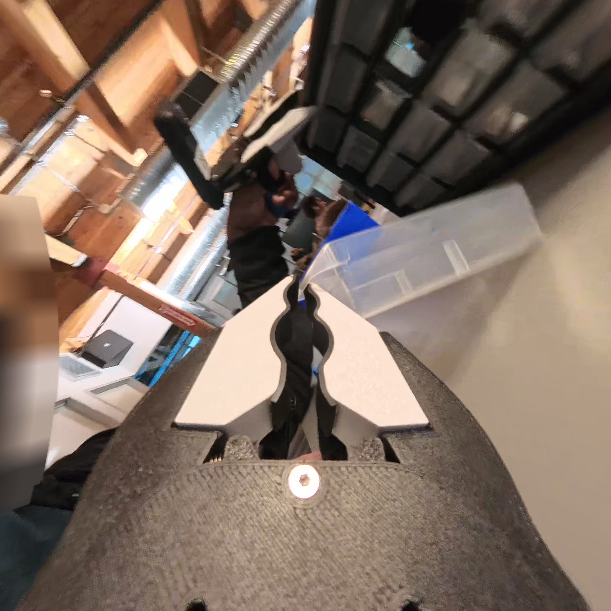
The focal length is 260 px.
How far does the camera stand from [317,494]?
4.9 cm

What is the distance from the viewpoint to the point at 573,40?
0.151 metres

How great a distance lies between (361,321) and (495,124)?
0.237 metres

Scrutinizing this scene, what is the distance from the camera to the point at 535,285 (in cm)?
14.1

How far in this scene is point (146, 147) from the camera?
3128 millimetres

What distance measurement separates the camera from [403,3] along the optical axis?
0.180 meters

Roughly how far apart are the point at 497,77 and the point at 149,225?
3633mm

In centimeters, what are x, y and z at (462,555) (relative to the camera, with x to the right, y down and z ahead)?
(2.6, 4.1, 4.2)

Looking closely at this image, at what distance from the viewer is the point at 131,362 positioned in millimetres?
4060

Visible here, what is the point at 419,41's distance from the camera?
0.194 m

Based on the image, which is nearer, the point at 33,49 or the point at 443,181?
the point at 443,181

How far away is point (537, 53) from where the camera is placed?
0.166m

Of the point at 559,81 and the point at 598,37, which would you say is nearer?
the point at 598,37

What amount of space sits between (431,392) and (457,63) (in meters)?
0.249

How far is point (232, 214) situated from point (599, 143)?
36.2 centimetres

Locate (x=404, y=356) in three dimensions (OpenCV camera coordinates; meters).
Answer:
(0.033, 0.017, 0.086)

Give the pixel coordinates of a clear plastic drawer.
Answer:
(430, 257)

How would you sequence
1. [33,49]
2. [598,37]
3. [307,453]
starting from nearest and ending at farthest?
[598,37] < [307,453] < [33,49]
